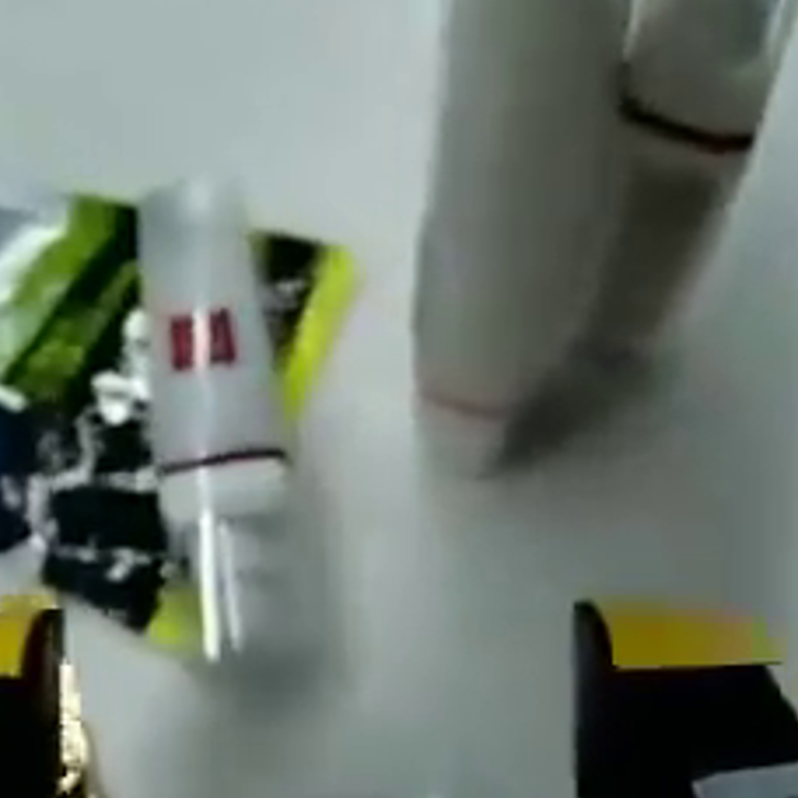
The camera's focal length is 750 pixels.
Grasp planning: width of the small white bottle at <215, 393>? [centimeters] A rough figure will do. 3 cm
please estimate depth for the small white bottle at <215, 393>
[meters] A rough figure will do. 0.16 m
